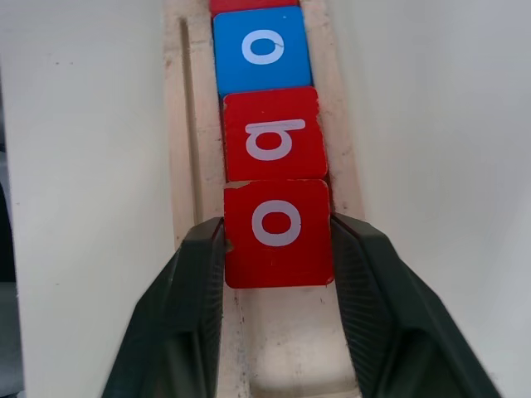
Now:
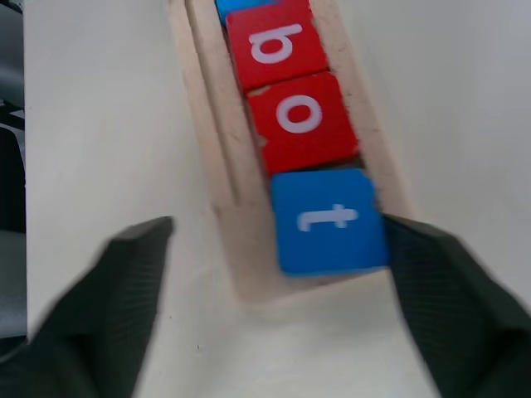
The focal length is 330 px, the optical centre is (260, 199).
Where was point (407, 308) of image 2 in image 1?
on the gripper
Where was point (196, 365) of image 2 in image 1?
out of view
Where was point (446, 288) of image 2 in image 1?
on the gripper
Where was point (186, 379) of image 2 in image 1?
out of view
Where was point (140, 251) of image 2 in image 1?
on the gripper
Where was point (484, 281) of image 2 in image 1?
on the gripper
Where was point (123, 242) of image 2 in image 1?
on the gripper
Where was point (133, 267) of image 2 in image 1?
on the gripper
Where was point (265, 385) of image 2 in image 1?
out of view
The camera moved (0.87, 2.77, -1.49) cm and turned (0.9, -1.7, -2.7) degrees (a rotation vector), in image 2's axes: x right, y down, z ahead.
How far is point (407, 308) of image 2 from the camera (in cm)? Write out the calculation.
Match in image 1: it moves with the camera, so can't triangulate
Depth by eye ≈ 8.2 cm
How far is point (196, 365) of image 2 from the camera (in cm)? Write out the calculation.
Match in image 1: out of view, so can't triangulate
Depth by eye ≈ 11.4 cm
